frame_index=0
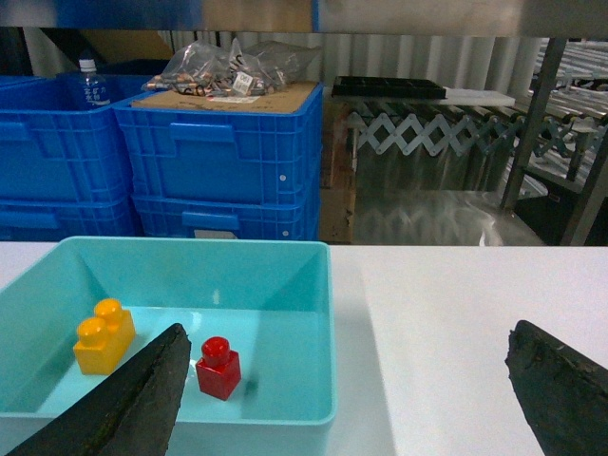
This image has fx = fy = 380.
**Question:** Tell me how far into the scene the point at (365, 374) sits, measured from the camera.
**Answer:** 40.5cm

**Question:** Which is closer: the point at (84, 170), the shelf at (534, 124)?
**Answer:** the point at (84, 170)

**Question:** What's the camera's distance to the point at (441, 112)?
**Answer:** 151.0cm

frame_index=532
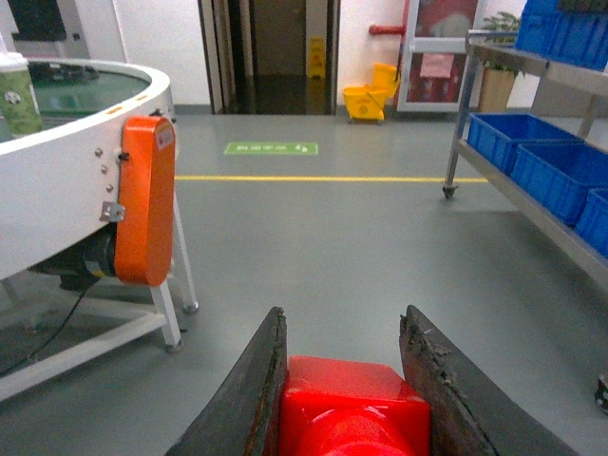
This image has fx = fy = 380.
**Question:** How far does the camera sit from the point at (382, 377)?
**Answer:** 8.5cm

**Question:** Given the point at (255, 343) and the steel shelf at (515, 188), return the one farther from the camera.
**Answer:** the steel shelf at (515, 188)

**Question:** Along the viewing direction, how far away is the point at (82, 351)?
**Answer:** 115.4cm

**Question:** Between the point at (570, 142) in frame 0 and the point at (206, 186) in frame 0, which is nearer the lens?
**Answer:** the point at (206, 186) in frame 0

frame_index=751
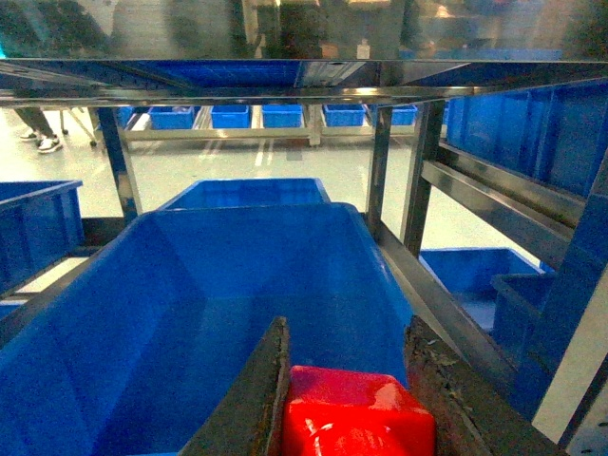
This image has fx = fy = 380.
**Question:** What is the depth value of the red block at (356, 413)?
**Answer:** 7.2cm

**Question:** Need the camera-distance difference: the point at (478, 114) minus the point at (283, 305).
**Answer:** 22.1cm

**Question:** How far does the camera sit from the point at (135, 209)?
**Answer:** 101.6cm

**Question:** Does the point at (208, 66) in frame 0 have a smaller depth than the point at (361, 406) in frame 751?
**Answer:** no

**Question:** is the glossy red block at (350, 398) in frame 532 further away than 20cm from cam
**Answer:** no

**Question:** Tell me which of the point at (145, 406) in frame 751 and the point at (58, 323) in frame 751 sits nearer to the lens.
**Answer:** the point at (58, 323) in frame 751

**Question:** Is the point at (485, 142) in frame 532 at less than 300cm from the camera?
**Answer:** yes

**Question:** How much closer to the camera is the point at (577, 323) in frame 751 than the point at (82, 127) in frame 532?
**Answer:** 56.2cm

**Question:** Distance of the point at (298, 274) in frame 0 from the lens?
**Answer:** 45.9cm

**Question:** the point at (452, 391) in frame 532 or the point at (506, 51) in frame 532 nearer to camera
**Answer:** the point at (452, 391) in frame 532

